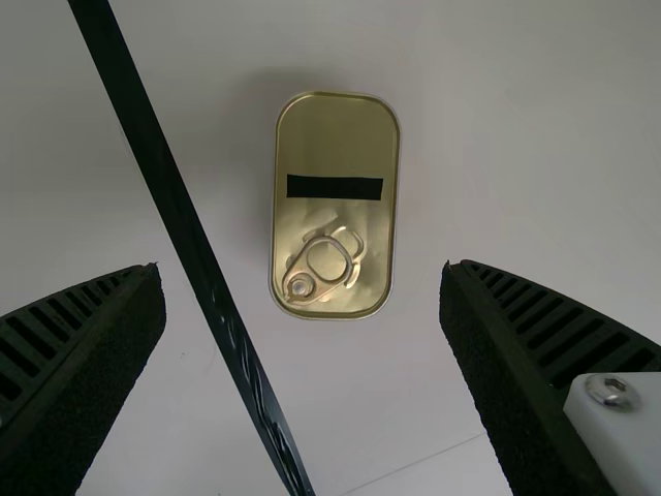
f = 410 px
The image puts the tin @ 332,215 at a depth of 18.5 cm.
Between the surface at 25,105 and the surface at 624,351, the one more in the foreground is the surface at 624,351.
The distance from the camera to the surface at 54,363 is 7.4 cm.
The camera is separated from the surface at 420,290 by 24.1 cm.
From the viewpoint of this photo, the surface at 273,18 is 21.7 cm away.
